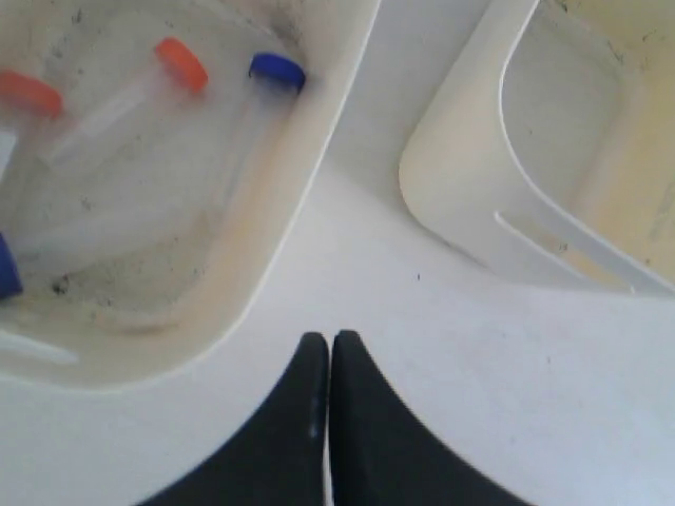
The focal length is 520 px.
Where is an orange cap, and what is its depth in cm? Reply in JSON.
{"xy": [172, 52], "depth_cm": 32.7}
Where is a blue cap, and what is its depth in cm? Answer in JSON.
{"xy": [270, 65], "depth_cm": 32.4}
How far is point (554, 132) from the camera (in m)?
0.394
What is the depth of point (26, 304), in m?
0.283
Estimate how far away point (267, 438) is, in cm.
7.4
